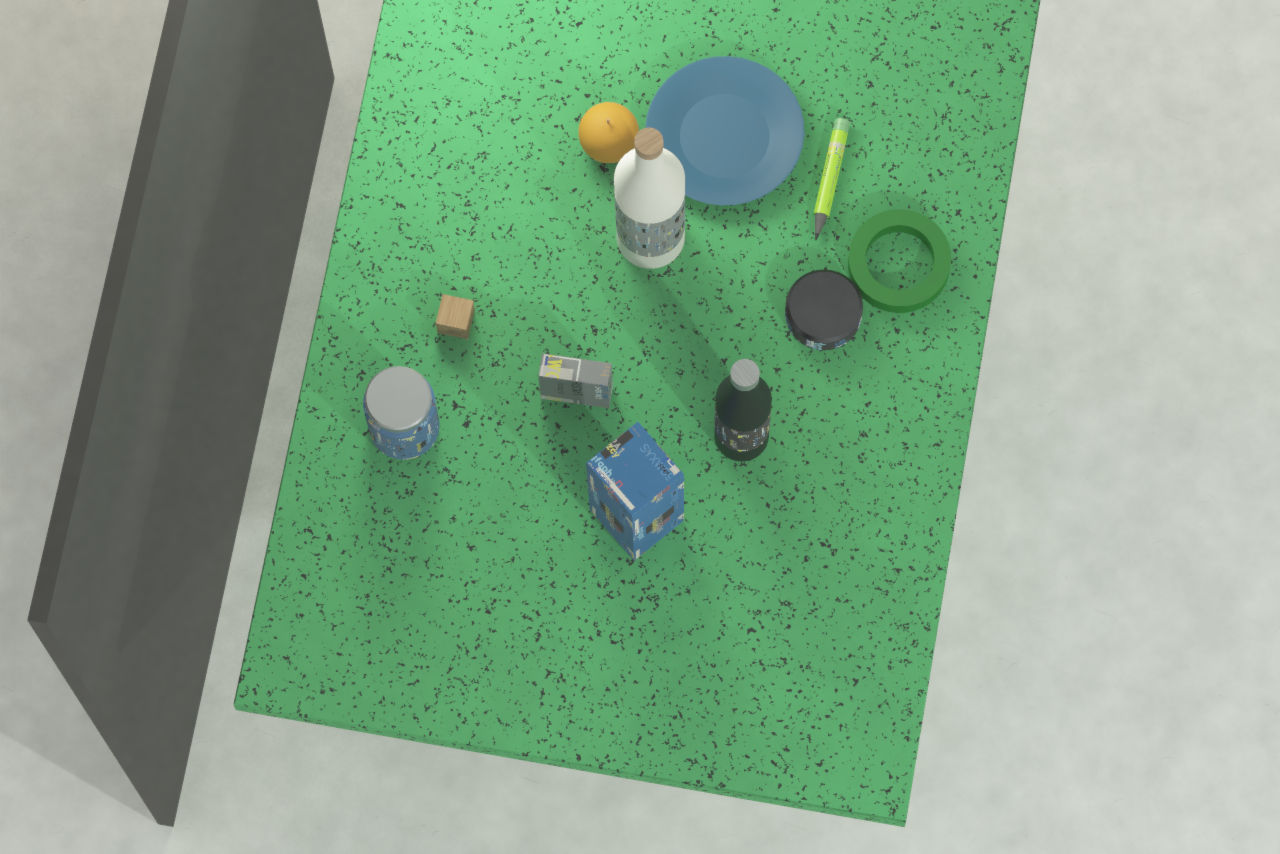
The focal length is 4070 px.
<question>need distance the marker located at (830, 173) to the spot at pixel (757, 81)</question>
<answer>0.14 meters.</answer>
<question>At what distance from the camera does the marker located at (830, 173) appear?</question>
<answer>4.52 meters.</answer>
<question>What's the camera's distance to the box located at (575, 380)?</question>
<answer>4.39 meters.</answer>
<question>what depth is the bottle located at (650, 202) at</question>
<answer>4.32 meters.</answer>
